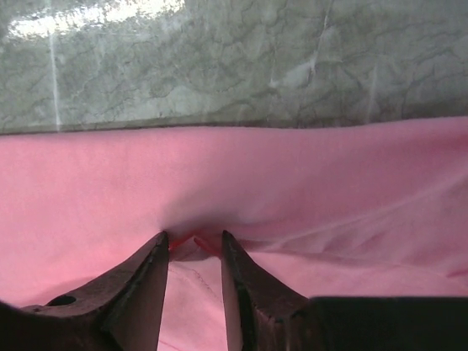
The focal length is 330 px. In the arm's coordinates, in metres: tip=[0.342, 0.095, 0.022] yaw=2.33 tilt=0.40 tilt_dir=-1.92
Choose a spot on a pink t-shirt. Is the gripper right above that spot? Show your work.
Pink t-shirt: at (56, 194)
Going straight down, the gripper lands at: (195, 237)
Offset right in the picture ≈ -0.069 m
Offset up in the picture ≈ 0.014 m
Picture right, in the arm's axes = (cos(yaw), sin(yaw)) = (cos(2.33), sin(2.33)) = (-0.688, 0.725)
Picture up, in the arm's axes = (-sin(yaw), cos(yaw)) = (-0.725, -0.688)
Move = offset right * picture right + offset up * picture up = -0.069 * (-0.688, 0.725) + 0.014 * (-0.725, -0.688) = (0.037, -0.060) m
Goal = tip + move = (0.342, 0.095) + (0.037, -0.060) = (0.379, 0.035) m
Distance to move = sqrt(0.037^2 + (-0.060)^2) = 0.070 m
Lined up (within 0.02 m)? 0.070 >= 0.02, so no
